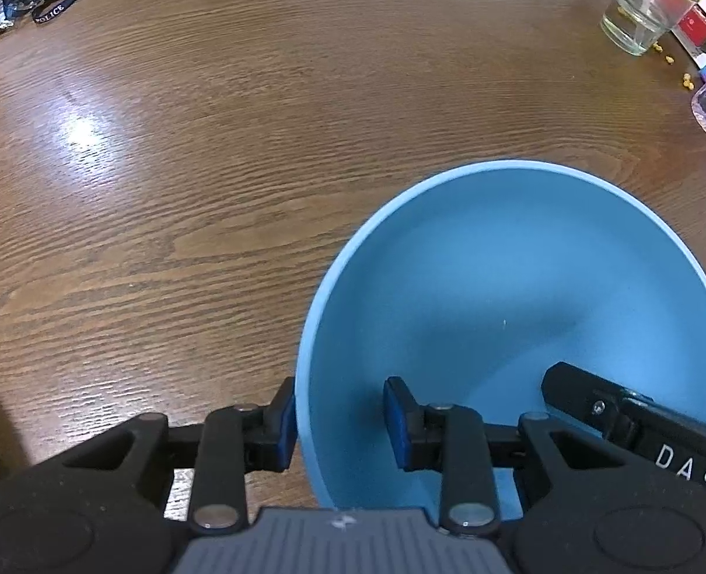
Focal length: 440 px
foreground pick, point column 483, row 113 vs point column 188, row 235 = point column 188, row 235
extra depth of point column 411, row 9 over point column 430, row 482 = 16.4 centimeters
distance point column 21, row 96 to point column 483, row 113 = 36.5 centimeters
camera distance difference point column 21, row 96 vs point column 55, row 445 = 6.6 centimeters
